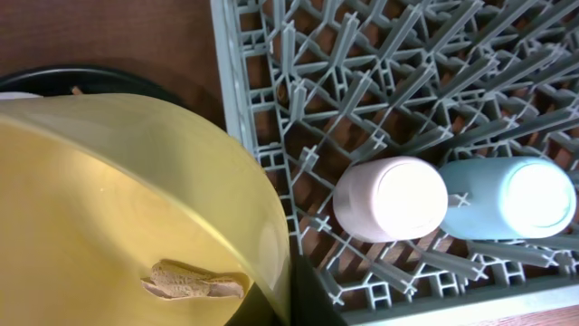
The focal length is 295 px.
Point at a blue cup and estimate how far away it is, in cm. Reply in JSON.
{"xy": [507, 197], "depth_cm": 20.5}
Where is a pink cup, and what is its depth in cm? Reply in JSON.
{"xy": [390, 199], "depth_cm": 20.0}
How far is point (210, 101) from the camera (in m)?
0.33
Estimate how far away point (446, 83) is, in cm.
31.8
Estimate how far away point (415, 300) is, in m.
0.28
